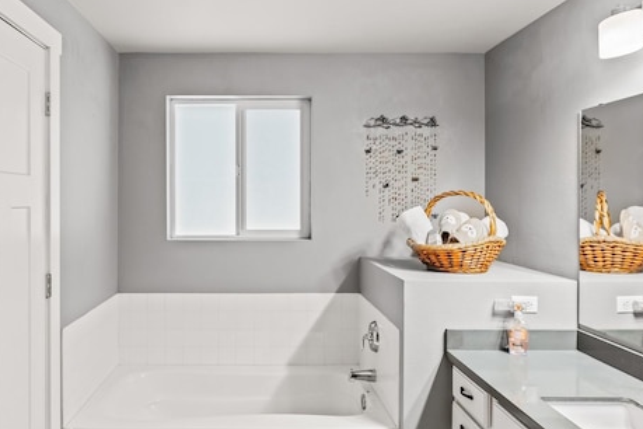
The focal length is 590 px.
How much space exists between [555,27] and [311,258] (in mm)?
1920

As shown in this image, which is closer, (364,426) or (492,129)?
(364,426)

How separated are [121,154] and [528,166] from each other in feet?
8.07

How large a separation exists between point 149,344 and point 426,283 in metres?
1.96

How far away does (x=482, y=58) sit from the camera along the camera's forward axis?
12.6 feet

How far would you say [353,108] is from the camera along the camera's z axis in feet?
12.4

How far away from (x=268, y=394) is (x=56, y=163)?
192 centimetres

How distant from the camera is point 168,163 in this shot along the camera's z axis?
379 centimetres

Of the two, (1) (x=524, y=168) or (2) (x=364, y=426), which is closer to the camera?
(2) (x=364, y=426)

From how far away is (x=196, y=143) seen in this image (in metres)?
3.86

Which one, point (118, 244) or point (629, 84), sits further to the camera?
point (118, 244)

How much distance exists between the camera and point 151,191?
375 centimetres

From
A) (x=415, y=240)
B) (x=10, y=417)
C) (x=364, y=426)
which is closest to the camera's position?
(x=10, y=417)

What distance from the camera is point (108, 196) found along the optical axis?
3.49m

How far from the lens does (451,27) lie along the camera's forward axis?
3.27 metres

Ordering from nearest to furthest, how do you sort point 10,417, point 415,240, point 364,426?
1. point 10,417
2. point 364,426
3. point 415,240

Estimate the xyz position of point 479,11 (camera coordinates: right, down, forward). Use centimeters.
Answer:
(80, -103, 302)

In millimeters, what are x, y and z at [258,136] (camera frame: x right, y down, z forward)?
(-415, -511, 3871)

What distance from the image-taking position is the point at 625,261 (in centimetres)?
238

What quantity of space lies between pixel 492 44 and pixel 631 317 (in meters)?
1.92

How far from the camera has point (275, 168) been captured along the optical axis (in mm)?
3881

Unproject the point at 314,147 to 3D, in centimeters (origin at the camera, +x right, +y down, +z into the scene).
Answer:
(-5, -42, 377)

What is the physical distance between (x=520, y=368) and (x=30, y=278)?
6.63ft
